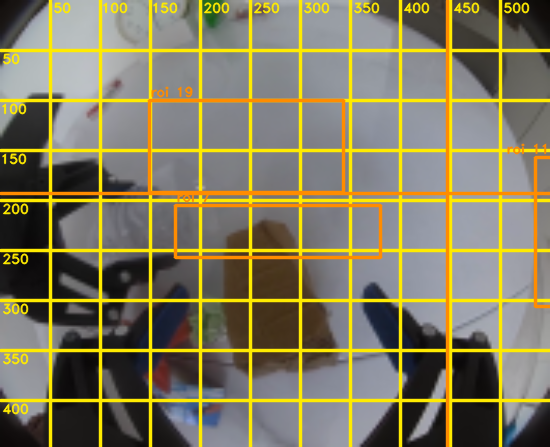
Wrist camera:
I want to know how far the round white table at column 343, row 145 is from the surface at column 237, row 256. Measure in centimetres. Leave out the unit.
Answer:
14.6
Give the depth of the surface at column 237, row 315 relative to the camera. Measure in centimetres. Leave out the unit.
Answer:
10.5
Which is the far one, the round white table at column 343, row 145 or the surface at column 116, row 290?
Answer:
round white table at column 343, row 145
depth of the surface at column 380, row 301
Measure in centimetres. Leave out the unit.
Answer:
8.7
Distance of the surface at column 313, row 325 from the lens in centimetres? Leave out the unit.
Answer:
9.7
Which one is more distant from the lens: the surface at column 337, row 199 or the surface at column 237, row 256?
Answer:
surface at column 337, row 199
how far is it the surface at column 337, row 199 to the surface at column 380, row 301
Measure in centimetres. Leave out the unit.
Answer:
10.1
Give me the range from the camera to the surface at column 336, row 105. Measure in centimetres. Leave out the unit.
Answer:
20.3
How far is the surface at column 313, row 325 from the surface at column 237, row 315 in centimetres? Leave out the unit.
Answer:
4.0
